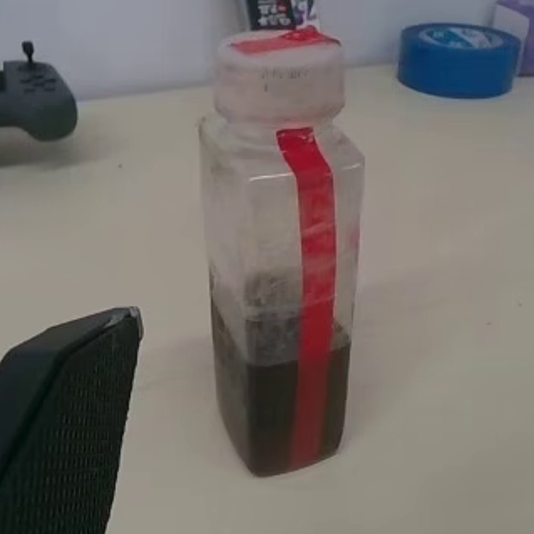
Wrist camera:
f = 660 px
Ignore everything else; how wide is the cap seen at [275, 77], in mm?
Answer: 37 millimetres wide.
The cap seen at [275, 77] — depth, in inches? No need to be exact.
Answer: About 7 inches from the camera.
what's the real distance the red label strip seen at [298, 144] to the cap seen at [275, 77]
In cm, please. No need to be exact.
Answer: ~2 centimetres
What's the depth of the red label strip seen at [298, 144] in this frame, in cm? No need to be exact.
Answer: 19 centimetres, roughly.
